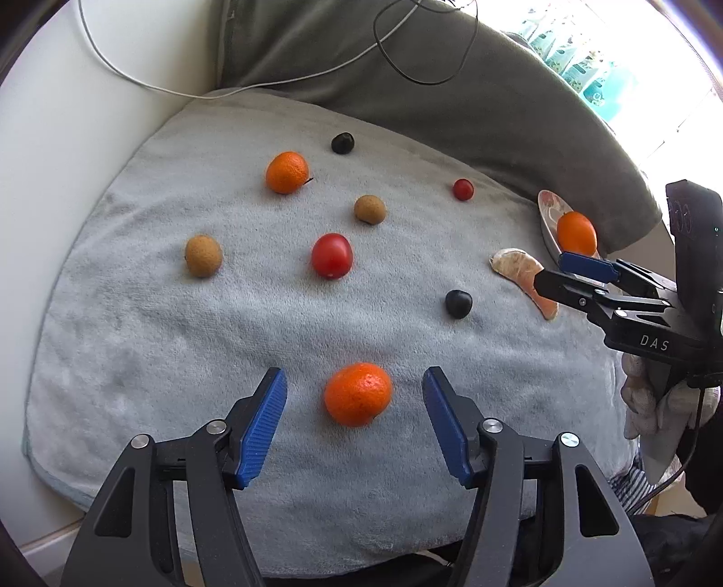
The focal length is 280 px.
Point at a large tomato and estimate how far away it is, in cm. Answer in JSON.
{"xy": [331, 255], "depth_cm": 18.7}
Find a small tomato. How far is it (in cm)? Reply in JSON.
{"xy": [463, 188], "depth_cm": 27.9}
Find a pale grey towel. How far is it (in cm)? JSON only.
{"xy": [136, 343], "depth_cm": 13.9}
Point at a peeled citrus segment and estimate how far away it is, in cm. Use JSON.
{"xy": [520, 271], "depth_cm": 26.2}
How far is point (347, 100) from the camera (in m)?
0.305
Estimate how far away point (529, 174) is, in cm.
34.1
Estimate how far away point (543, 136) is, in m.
0.278
